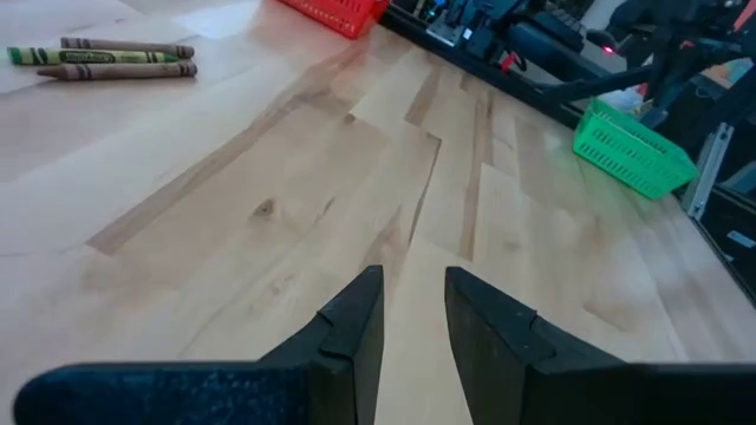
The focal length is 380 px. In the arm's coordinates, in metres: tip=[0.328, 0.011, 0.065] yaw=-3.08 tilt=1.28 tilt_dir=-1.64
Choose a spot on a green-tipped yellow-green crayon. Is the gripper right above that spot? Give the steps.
Green-tipped yellow-green crayon: at (25, 54)
Where the gripper would land: (330, 397)
Error right in the picture ≈ -0.201 m
Error up in the picture ≈ 0.148 m
Picture right, in the arm's axes = (cos(yaw), sin(yaw)) = (cos(-3.08), sin(-3.08)) = (-0.998, -0.062)
Picture up, in the arm's axes = (-sin(yaw), cos(yaw)) = (0.062, -0.998)
Move = error right × picture right + error up × picture up = -0.201 × (-0.998, -0.062) + 0.148 × (0.062, -0.998) = (0.210, -0.135) m
Goal = tip + move = (0.328, 0.011) + (0.210, -0.135) = (0.538, -0.124) m
Distance to move = √(0.210² + (-0.135)²) = 0.250 m
Lined up (within 0.02 m)? 0.250 ≥ 0.02, so no
